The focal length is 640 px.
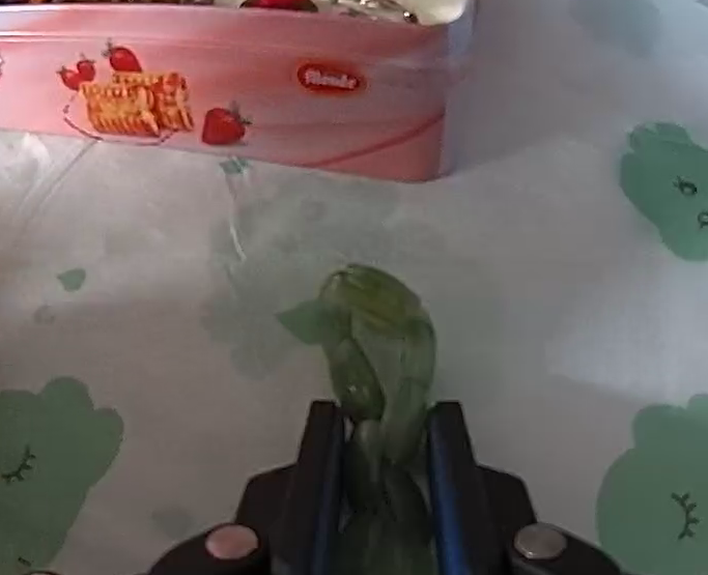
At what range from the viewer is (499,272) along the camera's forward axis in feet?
0.498

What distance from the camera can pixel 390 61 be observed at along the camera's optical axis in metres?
0.143

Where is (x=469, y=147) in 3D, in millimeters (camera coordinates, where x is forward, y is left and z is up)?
(180, -33, 41)

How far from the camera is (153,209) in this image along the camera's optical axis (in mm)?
166

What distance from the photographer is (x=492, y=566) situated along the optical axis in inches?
2.90

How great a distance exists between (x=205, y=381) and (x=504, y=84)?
0.448 ft

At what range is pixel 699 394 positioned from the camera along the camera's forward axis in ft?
0.424

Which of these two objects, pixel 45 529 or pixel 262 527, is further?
pixel 45 529

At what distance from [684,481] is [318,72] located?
12.7 cm

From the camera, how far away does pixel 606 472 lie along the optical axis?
120 mm

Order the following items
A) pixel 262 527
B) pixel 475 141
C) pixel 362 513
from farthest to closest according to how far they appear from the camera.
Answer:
pixel 475 141 > pixel 362 513 > pixel 262 527

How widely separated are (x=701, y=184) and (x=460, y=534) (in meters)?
0.143

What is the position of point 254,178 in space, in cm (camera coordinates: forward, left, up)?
(17.3, 2.8, 3.0)

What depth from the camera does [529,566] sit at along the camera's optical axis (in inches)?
2.84

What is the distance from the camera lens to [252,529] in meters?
0.081

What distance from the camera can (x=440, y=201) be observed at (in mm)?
167

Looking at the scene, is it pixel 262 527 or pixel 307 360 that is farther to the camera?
pixel 307 360

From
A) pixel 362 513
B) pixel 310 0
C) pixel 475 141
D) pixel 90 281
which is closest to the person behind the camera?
pixel 362 513

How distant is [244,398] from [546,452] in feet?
0.211

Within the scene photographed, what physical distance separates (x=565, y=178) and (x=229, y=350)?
0.339 ft

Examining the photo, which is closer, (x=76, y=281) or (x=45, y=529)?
(x=45, y=529)

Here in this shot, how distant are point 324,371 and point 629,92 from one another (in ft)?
0.476

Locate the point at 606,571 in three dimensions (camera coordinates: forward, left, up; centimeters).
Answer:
(6.9, -3.1, -3.6)
